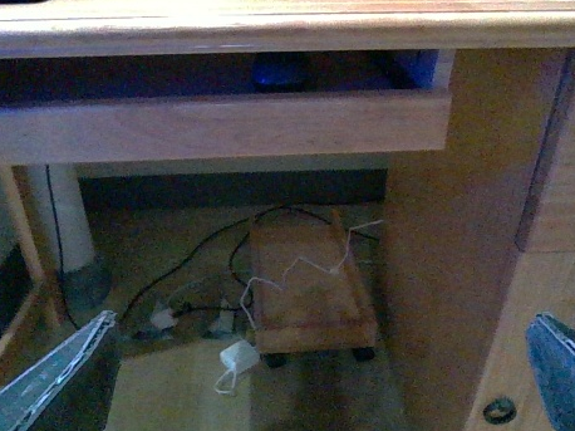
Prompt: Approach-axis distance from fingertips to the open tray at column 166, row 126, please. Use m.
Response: Around 0.306 metres forward.

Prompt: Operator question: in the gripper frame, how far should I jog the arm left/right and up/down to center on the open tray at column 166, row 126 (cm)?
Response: In the end effector's frame, pointing the fingers straight at the open tray at column 166, row 126 calls for a shift of 9.9 centimetres left and 6.5 centimetres down.

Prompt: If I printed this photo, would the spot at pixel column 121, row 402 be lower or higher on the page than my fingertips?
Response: In the photo, the spot at pixel column 121, row 402 appears lower than the fingertips.

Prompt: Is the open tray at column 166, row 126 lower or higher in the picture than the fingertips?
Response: The open tray at column 166, row 126 is higher in the picture.

